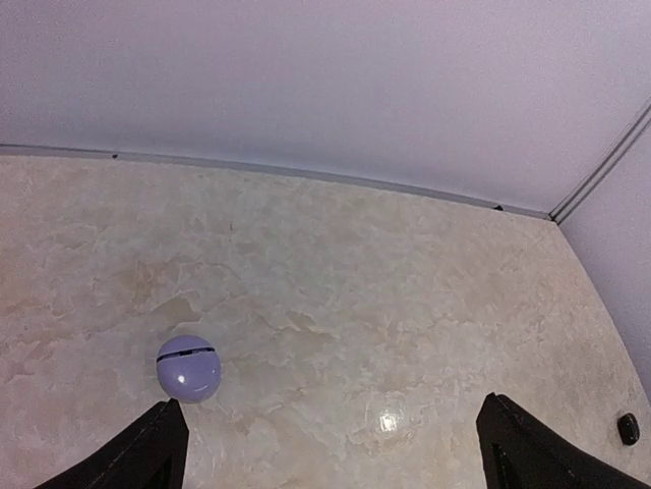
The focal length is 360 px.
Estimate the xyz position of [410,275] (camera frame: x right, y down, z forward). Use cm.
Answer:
(9.9, 3.6, 41.8)

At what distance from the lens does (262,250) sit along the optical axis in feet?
1.186

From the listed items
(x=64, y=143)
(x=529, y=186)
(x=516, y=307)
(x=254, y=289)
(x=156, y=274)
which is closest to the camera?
(x=156, y=274)

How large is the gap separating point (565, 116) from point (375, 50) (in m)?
0.394

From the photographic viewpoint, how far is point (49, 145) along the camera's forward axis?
354 millimetres

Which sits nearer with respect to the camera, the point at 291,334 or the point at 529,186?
the point at 291,334

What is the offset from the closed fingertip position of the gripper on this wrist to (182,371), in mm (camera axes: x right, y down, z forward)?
(-106, 40, 141)

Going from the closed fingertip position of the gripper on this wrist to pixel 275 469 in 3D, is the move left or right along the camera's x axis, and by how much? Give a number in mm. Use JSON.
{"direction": "left", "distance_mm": 40}

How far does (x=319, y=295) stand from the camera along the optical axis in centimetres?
35.2

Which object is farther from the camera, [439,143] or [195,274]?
[439,143]

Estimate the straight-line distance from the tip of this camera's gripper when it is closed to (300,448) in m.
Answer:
0.190

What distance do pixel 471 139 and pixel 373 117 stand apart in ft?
0.591

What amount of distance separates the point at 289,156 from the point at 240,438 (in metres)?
0.361

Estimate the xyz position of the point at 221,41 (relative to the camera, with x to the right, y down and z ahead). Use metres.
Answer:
(-0.113, -0.218, 0.331)

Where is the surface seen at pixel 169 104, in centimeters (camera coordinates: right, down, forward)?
(-18.5, -16.5, 37.3)

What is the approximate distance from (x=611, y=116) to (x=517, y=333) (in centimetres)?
50.8

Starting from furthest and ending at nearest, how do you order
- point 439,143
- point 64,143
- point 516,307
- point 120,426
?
point 439,143 → point 516,307 → point 64,143 → point 120,426

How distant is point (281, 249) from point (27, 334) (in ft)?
0.852

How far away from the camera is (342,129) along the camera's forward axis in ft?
1.533

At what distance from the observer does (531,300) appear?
1.597ft

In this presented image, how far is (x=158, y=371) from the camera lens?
23.4 cm

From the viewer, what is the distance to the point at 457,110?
47.5 cm

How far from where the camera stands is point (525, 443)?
0.067 meters

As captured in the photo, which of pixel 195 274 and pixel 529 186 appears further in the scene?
pixel 529 186

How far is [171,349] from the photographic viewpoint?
9.60 inches

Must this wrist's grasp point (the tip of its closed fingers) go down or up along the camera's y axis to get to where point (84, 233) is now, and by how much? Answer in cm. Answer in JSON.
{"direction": "up", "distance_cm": 6.2}

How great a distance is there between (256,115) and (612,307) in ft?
2.689
